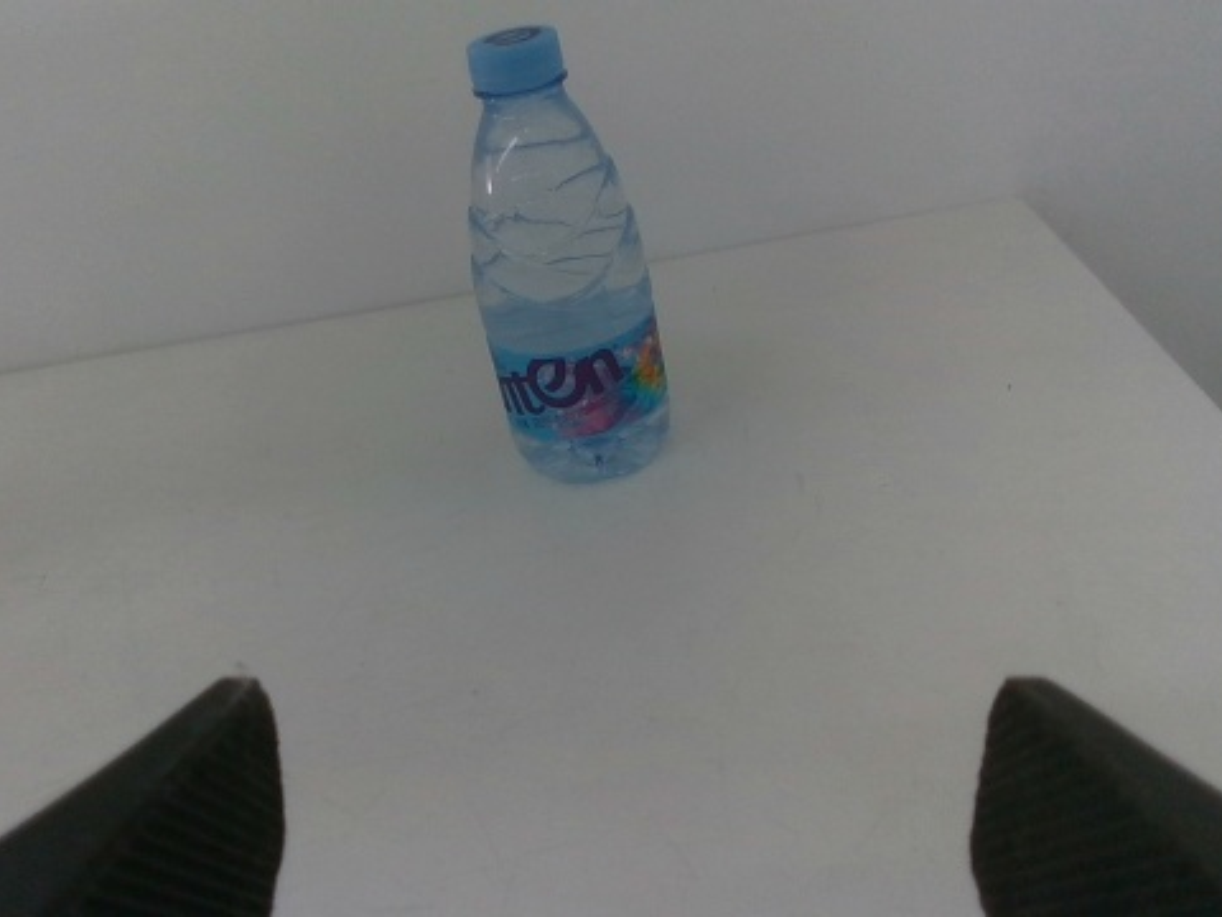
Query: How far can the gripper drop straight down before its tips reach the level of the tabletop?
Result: 16.0 cm
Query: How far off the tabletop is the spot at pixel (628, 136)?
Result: 7.0 cm
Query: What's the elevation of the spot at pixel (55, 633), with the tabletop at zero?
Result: 0.0 cm
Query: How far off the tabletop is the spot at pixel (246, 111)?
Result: 11.8 cm
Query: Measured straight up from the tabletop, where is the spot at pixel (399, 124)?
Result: 9.8 cm
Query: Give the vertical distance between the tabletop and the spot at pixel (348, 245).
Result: 3.7 cm
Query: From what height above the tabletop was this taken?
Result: 24.9 cm
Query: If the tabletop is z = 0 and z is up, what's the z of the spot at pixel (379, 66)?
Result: 12.8 cm
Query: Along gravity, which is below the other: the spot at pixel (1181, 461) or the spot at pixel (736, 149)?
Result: The spot at pixel (1181, 461)
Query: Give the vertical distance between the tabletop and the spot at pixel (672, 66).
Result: 10.2 cm
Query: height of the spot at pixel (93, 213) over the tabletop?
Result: 7.9 cm
